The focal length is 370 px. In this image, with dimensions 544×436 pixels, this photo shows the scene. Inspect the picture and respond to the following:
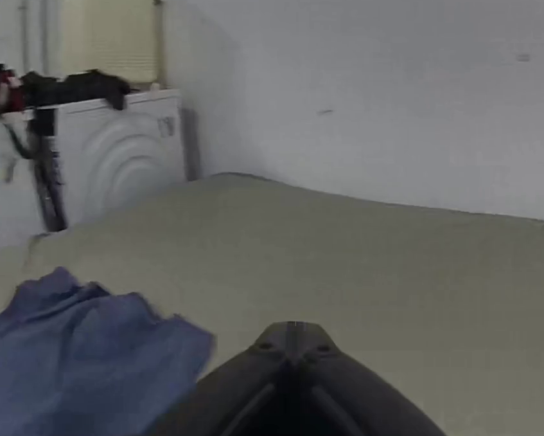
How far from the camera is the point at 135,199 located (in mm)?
1292

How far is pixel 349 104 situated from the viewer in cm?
115.3

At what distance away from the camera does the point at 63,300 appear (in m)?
0.60

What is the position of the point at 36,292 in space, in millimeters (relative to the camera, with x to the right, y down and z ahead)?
(-465, 161, 627)

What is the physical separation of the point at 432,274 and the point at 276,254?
12.91 inches

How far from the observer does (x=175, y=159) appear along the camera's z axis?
56.27 inches

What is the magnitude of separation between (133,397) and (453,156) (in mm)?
1033

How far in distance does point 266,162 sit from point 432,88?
2.257 ft

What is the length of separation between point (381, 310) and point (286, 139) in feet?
2.90

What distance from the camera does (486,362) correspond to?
0.43m

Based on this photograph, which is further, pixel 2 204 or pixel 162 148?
pixel 162 148

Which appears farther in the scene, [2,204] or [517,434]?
[2,204]

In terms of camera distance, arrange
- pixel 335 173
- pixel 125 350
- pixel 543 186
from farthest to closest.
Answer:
pixel 335 173 > pixel 543 186 > pixel 125 350

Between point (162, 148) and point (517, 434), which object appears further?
point (162, 148)

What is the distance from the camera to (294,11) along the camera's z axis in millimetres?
1141

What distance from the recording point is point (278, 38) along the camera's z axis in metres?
1.21

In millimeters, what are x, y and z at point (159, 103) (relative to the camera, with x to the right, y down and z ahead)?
(-435, -426, 1304)

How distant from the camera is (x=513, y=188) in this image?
941 mm

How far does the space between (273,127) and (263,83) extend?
0.17 m

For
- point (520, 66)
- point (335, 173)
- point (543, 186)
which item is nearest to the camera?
point (520, 66)

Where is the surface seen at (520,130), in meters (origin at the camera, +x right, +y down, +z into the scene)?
(0.723, -0.236, 0.876)

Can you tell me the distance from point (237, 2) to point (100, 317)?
1231mm

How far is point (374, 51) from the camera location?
3.426ft
